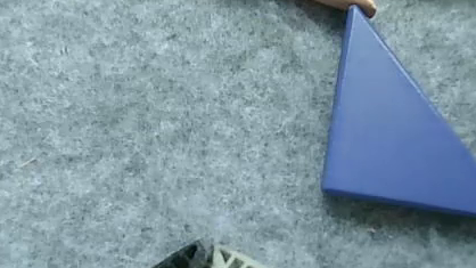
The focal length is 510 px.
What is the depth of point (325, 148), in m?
0.133
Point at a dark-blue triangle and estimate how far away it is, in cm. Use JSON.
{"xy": [394, 152], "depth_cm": 12.2}
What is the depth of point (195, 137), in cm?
13.5
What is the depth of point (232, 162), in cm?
13.4
